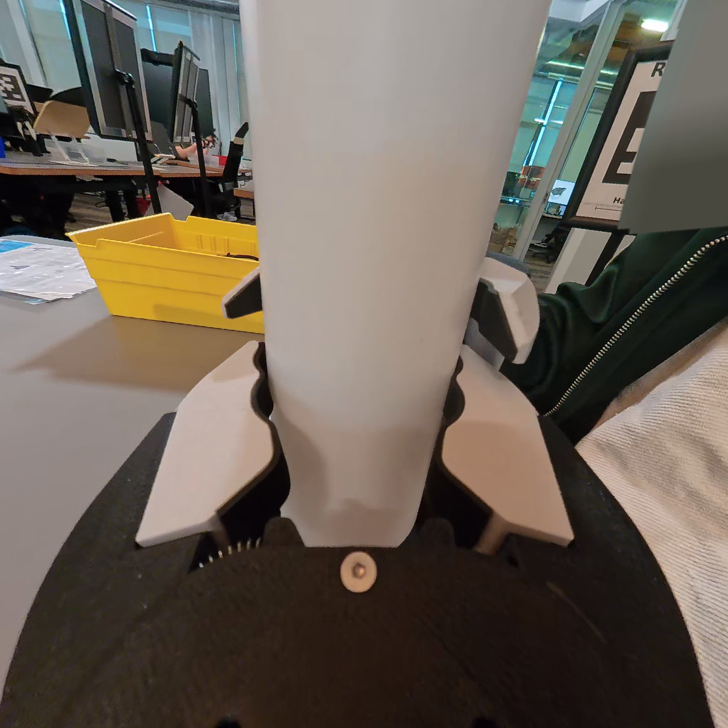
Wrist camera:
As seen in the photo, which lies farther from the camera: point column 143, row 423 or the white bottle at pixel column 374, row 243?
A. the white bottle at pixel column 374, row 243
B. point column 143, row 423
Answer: B
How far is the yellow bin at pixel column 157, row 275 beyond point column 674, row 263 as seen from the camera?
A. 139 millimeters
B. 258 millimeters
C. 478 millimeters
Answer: A
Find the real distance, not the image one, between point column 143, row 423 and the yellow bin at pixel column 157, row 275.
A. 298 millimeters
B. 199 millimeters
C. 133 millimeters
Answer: B
